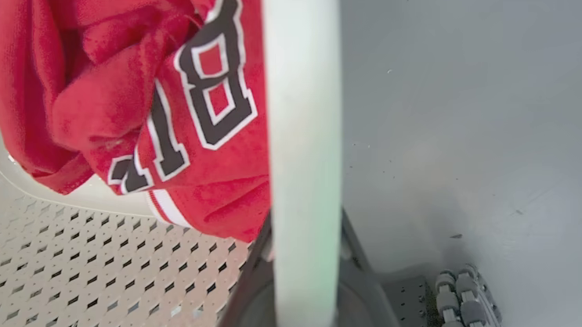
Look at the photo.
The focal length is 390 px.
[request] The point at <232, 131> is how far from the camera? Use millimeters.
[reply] 161
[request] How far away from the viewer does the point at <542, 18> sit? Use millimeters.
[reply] 377
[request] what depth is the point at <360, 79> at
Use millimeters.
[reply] 445
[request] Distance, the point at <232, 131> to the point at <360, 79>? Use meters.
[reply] 0.314
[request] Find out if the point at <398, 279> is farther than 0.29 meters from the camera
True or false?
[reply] true
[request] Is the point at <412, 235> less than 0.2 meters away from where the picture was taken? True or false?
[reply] false
